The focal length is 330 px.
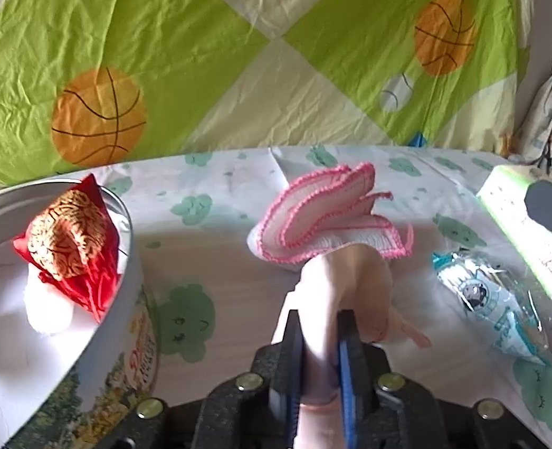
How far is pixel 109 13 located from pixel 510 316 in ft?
1.627

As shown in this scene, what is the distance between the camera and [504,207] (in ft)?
0.397

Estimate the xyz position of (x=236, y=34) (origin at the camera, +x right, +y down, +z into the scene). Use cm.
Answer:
(-5.9, -24.4, 36.3)

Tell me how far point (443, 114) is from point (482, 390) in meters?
0.499

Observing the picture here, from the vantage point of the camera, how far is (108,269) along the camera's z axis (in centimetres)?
18.1

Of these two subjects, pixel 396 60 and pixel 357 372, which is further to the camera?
pixel 396 60

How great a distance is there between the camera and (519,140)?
1.788 ft

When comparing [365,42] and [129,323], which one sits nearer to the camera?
[129,323]

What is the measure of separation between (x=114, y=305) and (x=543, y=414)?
0.241 metres

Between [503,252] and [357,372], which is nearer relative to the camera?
[357,372]

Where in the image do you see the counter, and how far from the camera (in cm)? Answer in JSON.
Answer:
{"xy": [203, 248], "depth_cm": 26.9}

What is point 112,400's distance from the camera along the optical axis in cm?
11.6

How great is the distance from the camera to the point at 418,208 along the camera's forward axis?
33.1 cm

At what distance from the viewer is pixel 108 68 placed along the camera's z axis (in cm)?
33.9

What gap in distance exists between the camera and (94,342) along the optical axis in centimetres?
10.7

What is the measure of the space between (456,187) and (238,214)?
29.2 centimetres

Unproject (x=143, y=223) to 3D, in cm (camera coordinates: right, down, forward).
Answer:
(-13.4, -0.2, 30.6)

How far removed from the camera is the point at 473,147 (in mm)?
544
